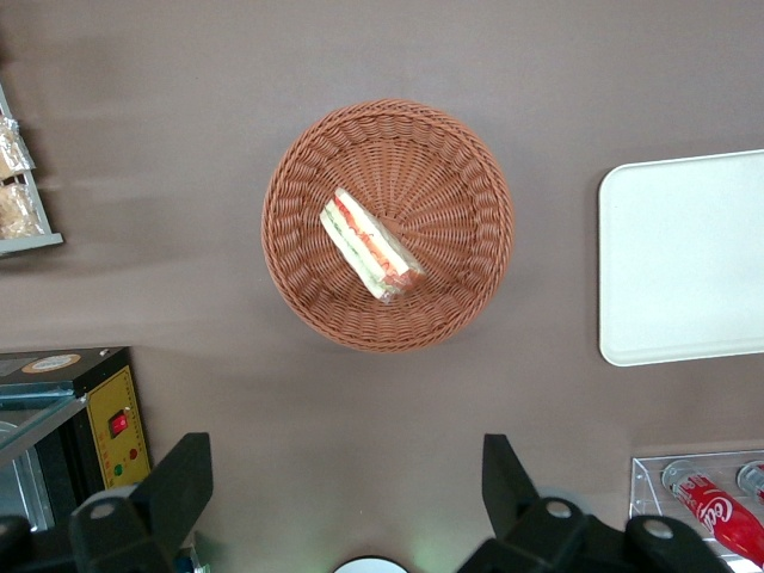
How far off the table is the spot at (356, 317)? Around 0.9 inches.
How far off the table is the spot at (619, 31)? Around 0.0 inches.
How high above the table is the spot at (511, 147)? Around 0.0 inches.
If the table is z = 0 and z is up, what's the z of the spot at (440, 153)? Around 0.7 inches.
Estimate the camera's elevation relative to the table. Around 23.4 inches.
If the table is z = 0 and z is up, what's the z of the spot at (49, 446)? Around 5.0 inches.
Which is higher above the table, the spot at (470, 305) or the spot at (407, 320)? The spot at (470, 305).
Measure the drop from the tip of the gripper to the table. Around 17.6 inches.
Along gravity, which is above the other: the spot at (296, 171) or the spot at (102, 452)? The spot at (102, 452).
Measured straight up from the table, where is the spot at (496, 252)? Around 2.0 inches.
